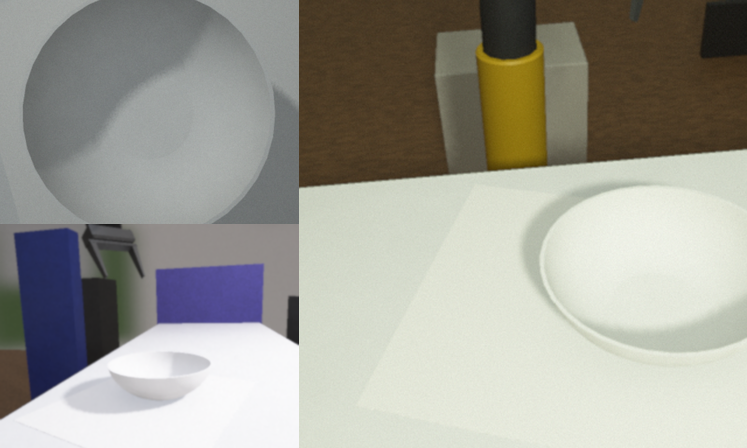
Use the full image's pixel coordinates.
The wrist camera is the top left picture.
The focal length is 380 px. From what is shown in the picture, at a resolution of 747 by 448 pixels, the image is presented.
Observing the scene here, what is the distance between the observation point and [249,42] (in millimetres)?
274

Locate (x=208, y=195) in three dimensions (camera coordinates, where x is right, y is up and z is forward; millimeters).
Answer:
(45, -64, 290)

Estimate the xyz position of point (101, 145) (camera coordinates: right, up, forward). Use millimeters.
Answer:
(-41, -28, 324)

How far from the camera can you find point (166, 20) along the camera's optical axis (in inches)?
12.05

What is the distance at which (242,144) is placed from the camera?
293 mm

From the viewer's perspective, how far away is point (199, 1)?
27.8 centimetres

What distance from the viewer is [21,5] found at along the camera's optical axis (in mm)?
343

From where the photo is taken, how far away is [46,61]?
29.3 centimetres

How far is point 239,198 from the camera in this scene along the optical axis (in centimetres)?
26.6

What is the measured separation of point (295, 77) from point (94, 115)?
0.176m

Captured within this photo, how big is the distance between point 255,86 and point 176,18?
0.271 feet

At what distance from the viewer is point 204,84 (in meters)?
0.321

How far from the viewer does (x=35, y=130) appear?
29.0cm

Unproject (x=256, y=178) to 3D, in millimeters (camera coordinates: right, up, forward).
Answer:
(75, -46, 266)
